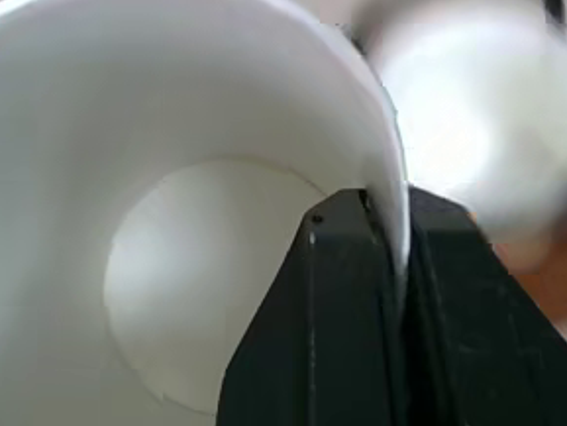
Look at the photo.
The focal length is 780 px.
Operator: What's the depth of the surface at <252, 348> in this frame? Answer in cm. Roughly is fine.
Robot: 7 cm
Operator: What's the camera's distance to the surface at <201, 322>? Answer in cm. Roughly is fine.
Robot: 14 cm
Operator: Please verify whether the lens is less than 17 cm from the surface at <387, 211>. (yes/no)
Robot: Yes
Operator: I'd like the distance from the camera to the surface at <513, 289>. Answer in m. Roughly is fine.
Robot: 0.07 m
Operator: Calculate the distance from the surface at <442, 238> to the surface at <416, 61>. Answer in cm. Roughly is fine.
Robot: 19 cm
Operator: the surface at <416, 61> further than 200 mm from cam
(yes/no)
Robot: Yes
